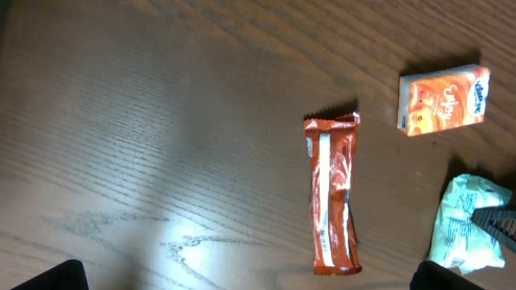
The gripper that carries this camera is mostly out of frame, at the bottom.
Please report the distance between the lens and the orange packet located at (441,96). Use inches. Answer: 11.7
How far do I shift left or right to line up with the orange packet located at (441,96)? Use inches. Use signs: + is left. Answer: -6.7
